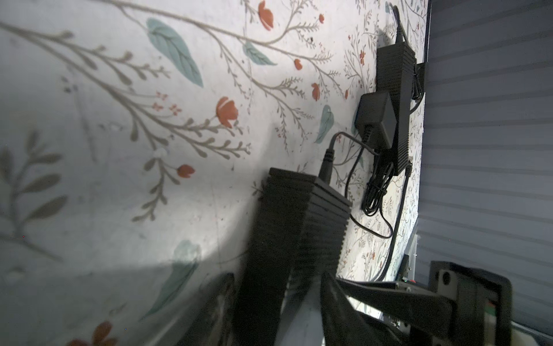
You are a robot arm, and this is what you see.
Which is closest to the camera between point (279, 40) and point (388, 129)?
Point (279, 40)
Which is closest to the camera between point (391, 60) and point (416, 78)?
Point (391, 60)
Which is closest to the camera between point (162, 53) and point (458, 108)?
Point (162, 53)
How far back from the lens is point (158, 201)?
Roughly 2.8 inches
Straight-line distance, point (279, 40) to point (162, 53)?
Roughly 2.6 inches
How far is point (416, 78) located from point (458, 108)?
Roughly 13.3 inches
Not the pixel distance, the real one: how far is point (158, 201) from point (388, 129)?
Roughly 8.2 inches
